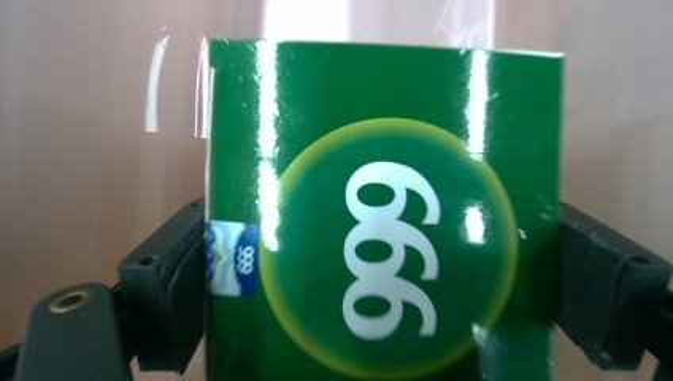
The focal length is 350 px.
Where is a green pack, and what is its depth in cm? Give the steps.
Position in the image: (381, 192)
Endpoints: (206, 209), (557, 217)
Span in the image = √((557 − 206)² + (217 − 209)²) = 351 px
Actual span ≈ 7.5 cm
Distance = focal length × actual span / span in the image = 350 × 7.5 / 351 = 7.5 cm
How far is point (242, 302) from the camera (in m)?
0.07
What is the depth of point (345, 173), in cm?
7.2
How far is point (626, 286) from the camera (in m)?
0.06
